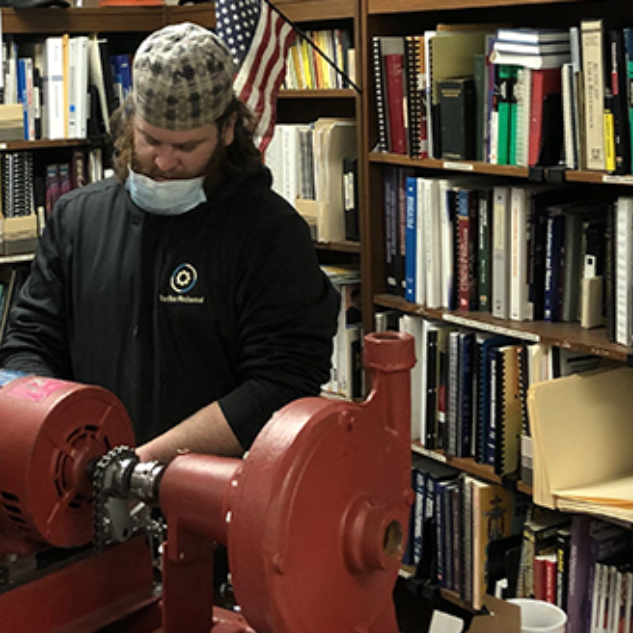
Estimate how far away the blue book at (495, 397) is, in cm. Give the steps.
Edge pixels: (502, 337), (495, 473)
Real size ≈ 33.4 cm
Size in pixels = sqrt((502 - 495)^2 + (473 - 337)^2) = 136 px
Focal length ≈ 1280 px
Depth = focal length * real size / size in pixels = 1280 * 33.4 / 136 = 314.4 cm
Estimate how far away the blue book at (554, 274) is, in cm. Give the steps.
Edge pixels: (557, 212), (553, 322)
Real size ≈ 25.5 cm
Size in pixels = sqrt((557 - 553)^2 + (322 - 212)^2) = 110 px
Depth = focal length * real size / size in pixels = 1280 * 25.5 / 110 = 296.7 cm
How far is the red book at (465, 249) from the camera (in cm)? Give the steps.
Edge pixels: (463, 188), (465, 310)
Real size ≈ 30.3 cm
Size in pixels = sqrt((465 - 463)^2 + (310 - 188)^2) = 122 px
Depth = focal length * real size / size in pixels = 1280 * 30.3 / 122 = 317.9 cm
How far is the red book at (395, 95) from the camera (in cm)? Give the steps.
Edge pixels: (392, 37), (396, 153)
Real size ≈ 30.3 cm
Size in pixels = sqrt((396 - 392)^2 + (153 - 37)^2) = 116 px
Depth = focal length * real size / size in pixels = 1280 * 30.3 / 116 = 334.3 cm
